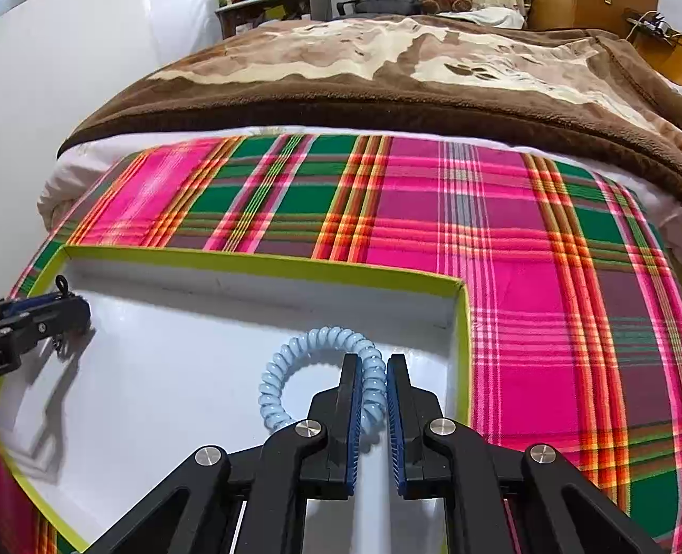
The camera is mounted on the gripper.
Question: Is point (481, 322) more in the foreground than point (339, 453)?
Answer: no

Question: distance camera point (323, 289)
Answer: 14.3 centimeters

Question: I'm checking: point (406, 195) further than 10 centimeters from the camera?
Answer: yes

Question: How much farther off is point (441, 304) than point (394, 371)?
Answer: 3.0 centimeters

Question: Guess how far point (449, 371) is from the lens.
Answer: 12.9 centimeters

Question: Give an estimate of the distance between point (406, 195) and point (441, 304).
Answer: 10.4 centimeters

Question: I need the actual distance from point (394, 371) to point (449, 371), not the on-screen one.
Answer: 4.2 centimeters

Question: how far is point (481, 322) from point (339, 453) in real life
Answer: 10.6 centimeters

